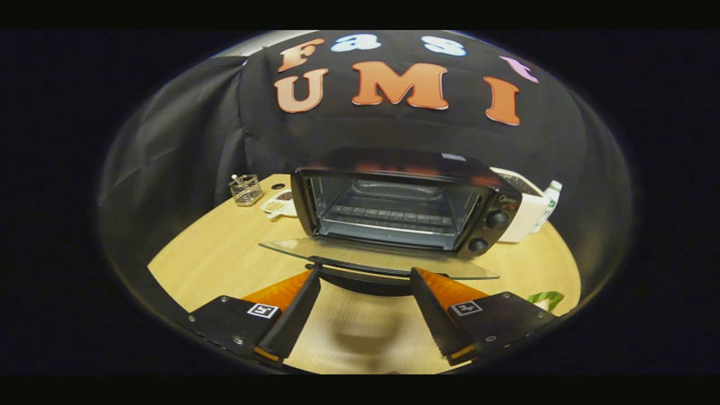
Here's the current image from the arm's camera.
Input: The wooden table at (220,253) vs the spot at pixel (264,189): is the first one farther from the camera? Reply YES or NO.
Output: NO
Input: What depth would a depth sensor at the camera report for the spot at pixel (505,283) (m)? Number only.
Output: 0.279
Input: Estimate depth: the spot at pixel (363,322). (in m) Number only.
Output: 0.250
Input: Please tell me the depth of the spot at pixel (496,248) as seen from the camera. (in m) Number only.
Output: 0.367
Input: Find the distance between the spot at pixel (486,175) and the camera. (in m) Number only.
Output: 0.274
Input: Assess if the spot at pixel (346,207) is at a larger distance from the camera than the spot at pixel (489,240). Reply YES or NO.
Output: YES
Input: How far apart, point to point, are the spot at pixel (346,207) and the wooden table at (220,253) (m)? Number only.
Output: 0.396
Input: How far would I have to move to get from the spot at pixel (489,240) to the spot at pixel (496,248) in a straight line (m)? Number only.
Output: 0.150
